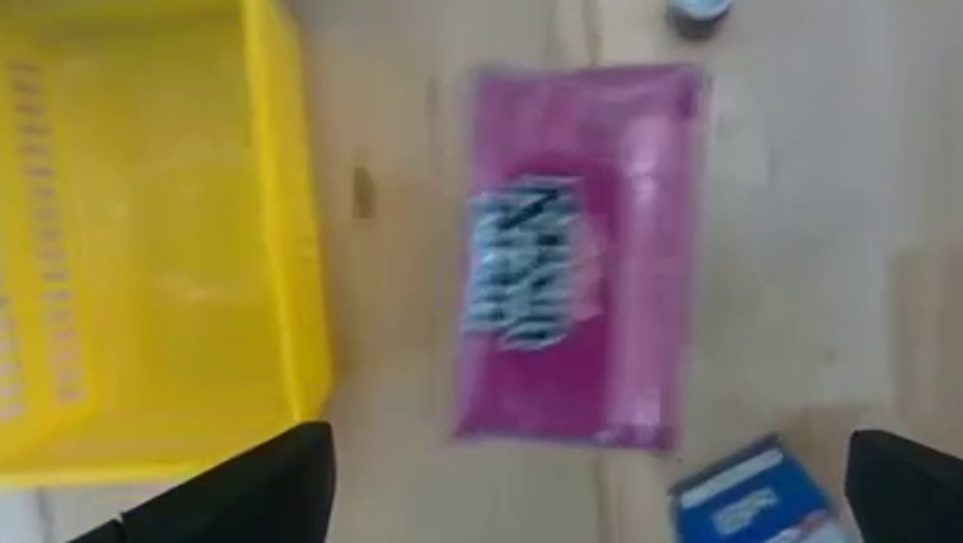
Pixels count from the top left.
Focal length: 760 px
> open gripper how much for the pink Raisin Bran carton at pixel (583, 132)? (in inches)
Roughly 1.5 in.
